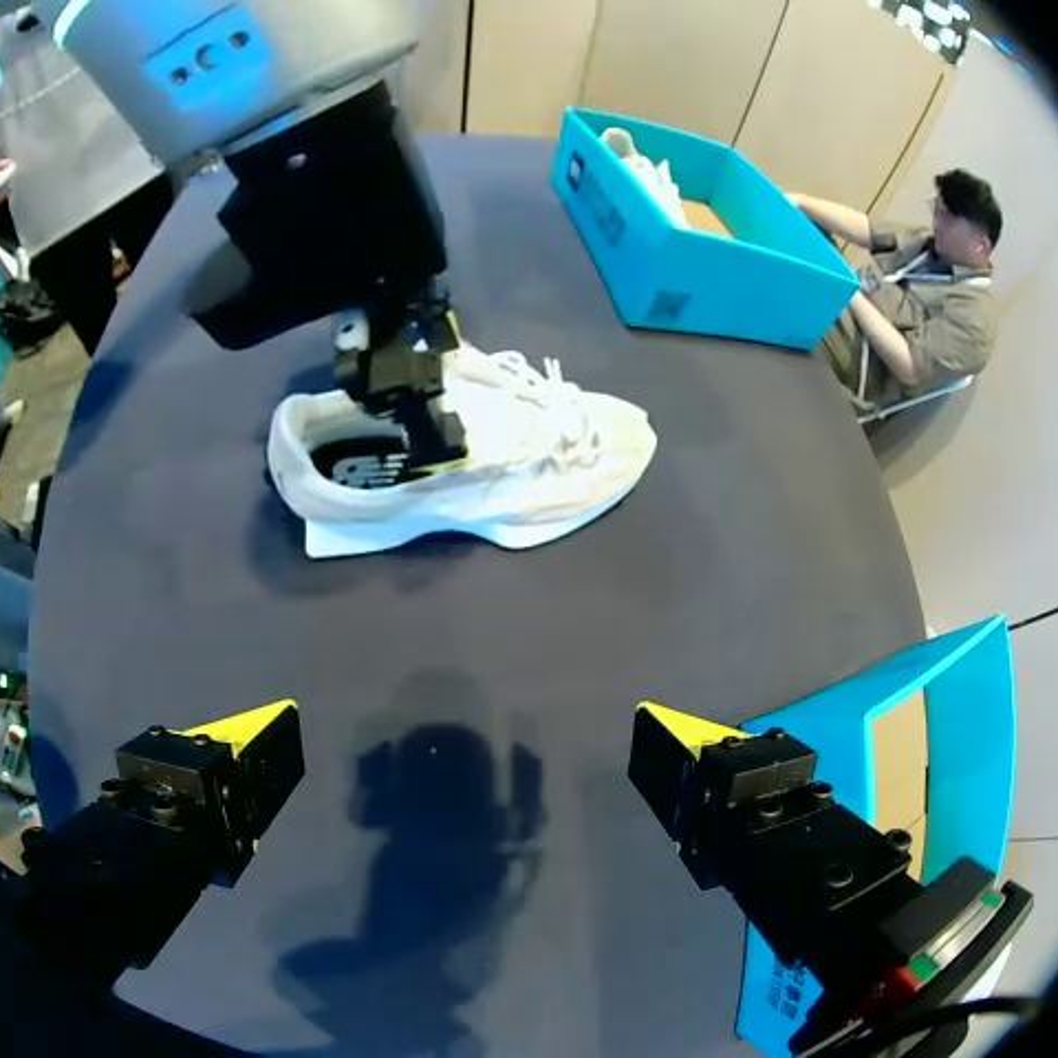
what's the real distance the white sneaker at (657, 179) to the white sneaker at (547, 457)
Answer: 465 mm.
